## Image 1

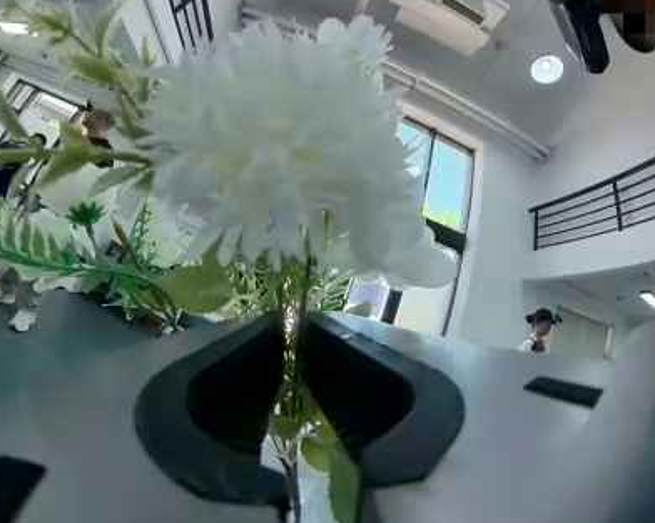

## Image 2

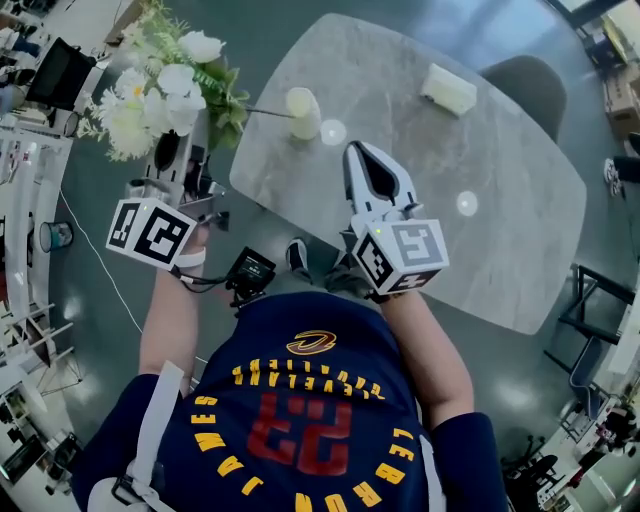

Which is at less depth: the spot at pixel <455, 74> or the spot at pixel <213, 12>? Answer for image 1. spot at pixel <213, 12>
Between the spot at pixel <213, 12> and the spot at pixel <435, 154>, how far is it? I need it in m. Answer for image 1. 4.3
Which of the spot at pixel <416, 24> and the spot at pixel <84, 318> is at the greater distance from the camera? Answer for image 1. spot at pixel <416, 24>
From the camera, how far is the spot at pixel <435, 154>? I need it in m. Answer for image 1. 4.2
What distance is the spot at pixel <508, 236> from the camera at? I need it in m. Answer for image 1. 4.0
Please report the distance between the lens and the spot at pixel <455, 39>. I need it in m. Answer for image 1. 2.8
